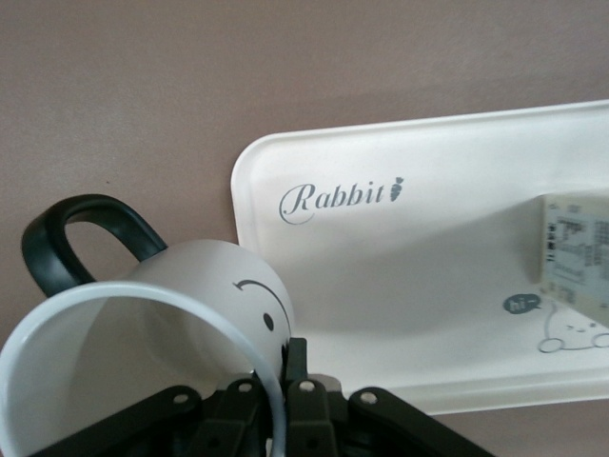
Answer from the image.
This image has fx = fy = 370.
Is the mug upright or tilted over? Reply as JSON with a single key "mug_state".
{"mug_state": "tilted over"}

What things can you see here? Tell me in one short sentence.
A white mug with a dark handle, a white tray with a rabbit design, and a pale item with a printed label, with black gripper jaws at the bottom.

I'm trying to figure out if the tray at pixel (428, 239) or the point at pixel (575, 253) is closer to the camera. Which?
The point at pixel (575, 253) is closer.

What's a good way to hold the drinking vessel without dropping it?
Grip it firmly by the handle.

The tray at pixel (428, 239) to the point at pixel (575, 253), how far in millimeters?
Approximately 87 millimeters.

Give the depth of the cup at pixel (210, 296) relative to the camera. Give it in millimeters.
118 millimeters, roughly.

